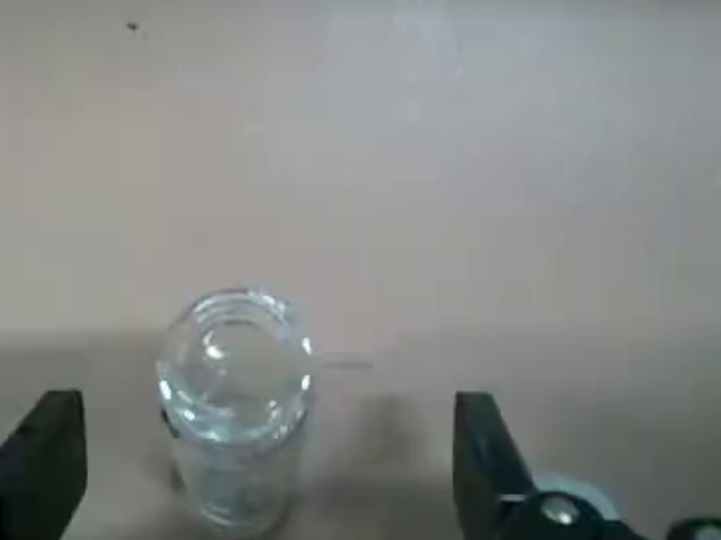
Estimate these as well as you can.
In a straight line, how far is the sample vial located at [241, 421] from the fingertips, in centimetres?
2.4 cm
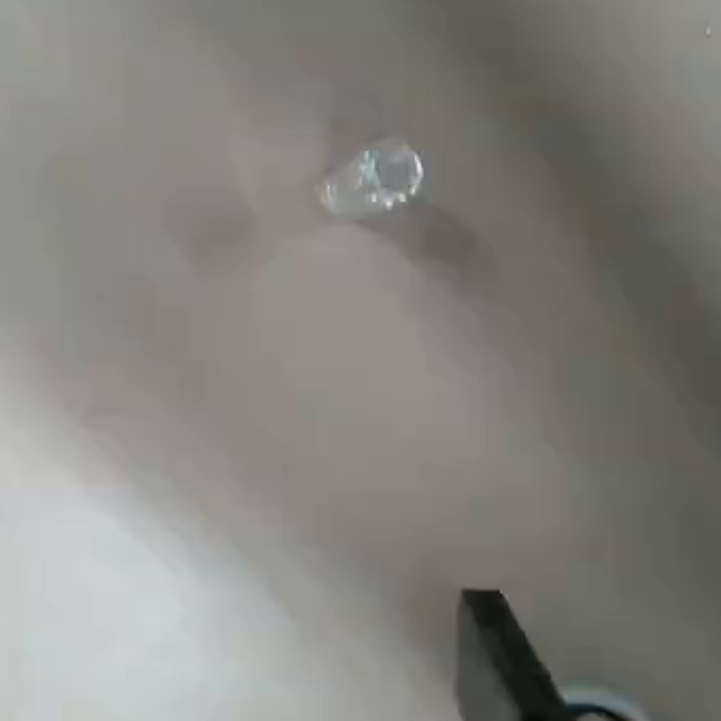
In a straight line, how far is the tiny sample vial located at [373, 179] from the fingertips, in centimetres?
28.3 cm
